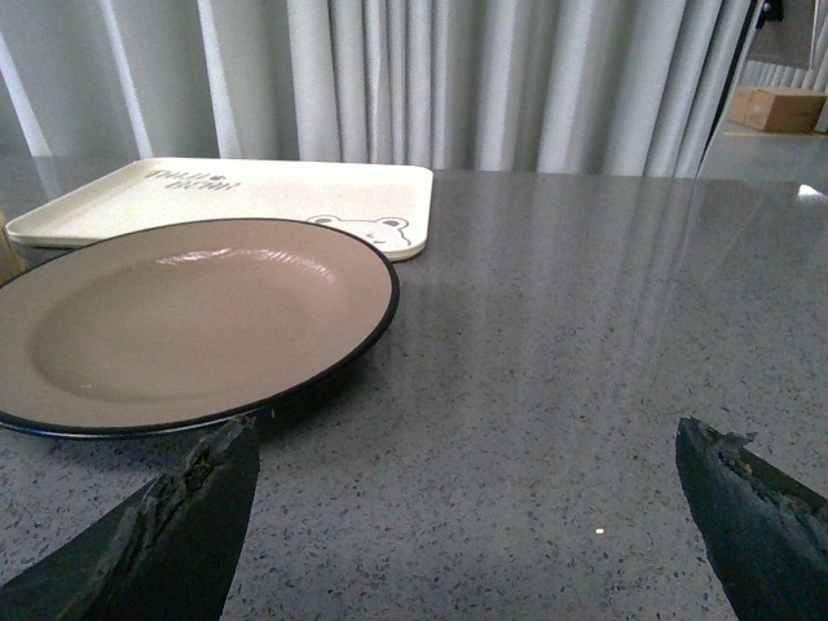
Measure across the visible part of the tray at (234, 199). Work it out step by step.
Actual span: about 38.9 cm
Opposite edges: (53, 199), (429, 215)
Span in the image = sqrt((429 - 53)^2 + (215 - 199)^2) = 376 px
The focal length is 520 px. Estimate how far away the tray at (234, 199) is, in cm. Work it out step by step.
Distance = focal length * actual span / span in the image = 520 * 38.9 / 376 = 53.8 cm
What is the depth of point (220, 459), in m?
0.08
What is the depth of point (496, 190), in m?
0.64
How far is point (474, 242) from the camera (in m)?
0.49
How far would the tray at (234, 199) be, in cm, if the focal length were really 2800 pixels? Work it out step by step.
Distance = focal length * actual span / span in the image = 2800 * 38.9 / 376 = 289.7 cm
